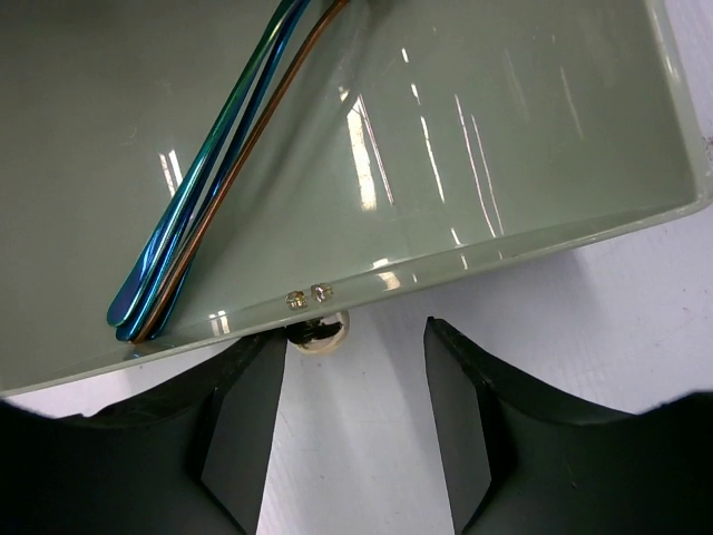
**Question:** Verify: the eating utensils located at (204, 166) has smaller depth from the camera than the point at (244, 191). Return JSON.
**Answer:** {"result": true}

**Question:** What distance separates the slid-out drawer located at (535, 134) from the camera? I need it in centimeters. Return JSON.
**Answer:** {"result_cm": 16.8}

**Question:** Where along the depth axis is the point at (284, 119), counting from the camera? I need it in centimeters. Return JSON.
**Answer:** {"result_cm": 19.3}

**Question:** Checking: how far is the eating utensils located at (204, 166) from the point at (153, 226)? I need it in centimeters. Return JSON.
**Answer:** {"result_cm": 5.7}

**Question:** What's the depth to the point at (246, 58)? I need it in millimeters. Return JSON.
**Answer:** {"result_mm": 191}

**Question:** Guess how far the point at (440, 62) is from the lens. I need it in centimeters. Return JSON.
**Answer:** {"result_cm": 17.8}

